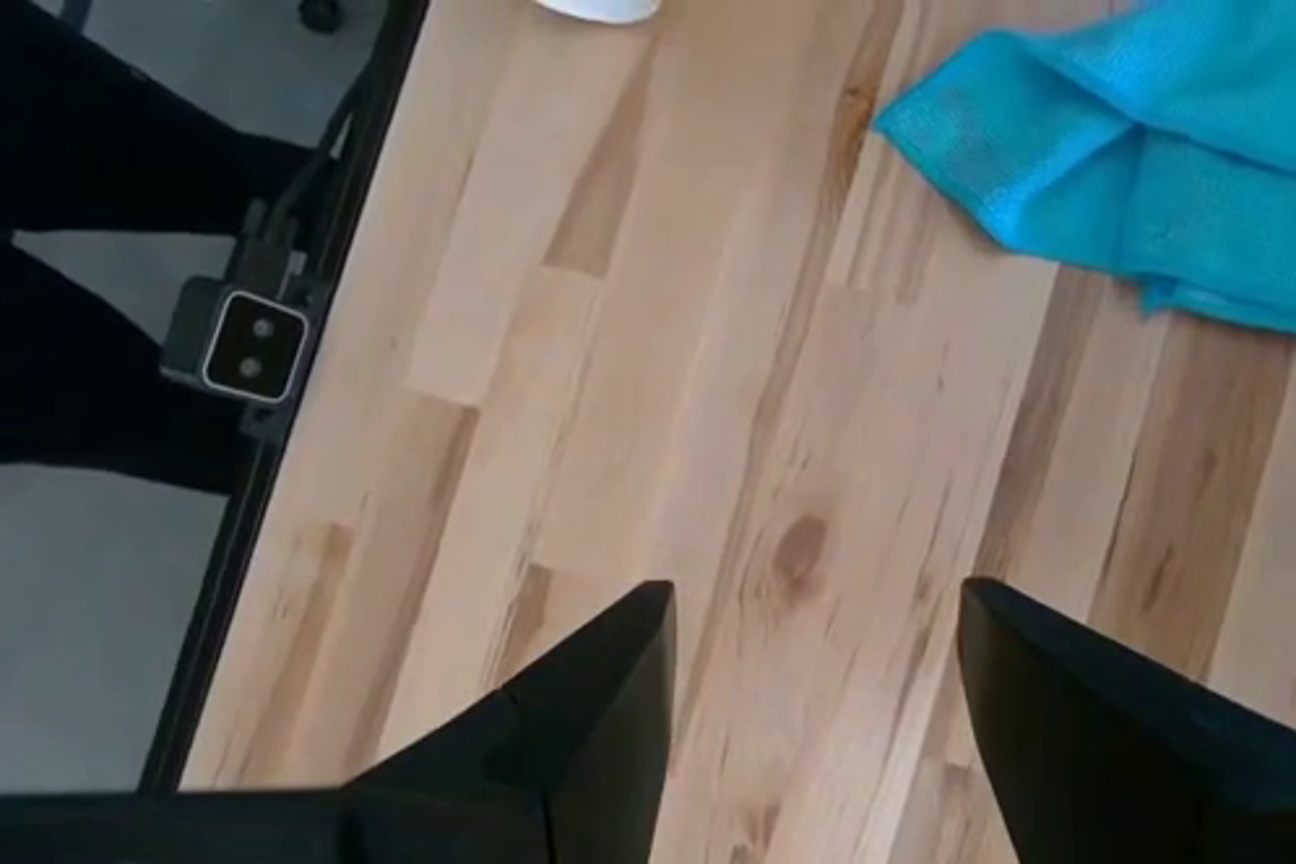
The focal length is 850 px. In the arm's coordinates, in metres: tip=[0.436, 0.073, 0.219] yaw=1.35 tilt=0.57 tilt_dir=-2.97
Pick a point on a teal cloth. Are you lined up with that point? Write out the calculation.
Teal cloth: pixel (1284, 157)
Going straight down, the gripper lands at: (916, 611)
Error right in the image: about 0.132 m
Error up in the image: about 0.156 m
Image right, in the arm's axes = (cos(yaw), sin(yaw)) = (cos(1.35), sin(1.35)) = (0.219, 0.976)
Image up, in the arm's axes = (-sin(yaw), cos(yaw)) = (-0.976, 0.219)
Move = error right * image right + error up * image up = 0.132 * (0.219, 0.976) + 0.156 * (-0.976, 0.219) = (-0.123, 0.163) m
Target = tip + move = (0.436, 0.073) + (-0.123, 0.163) = (0.313, 0.236) m
Length of the move = sqrt((-0.123)^2 + 0.163^2) = 0.204 m
Lined up (within 0.02 m)? 0.204 >= 0.02, so no
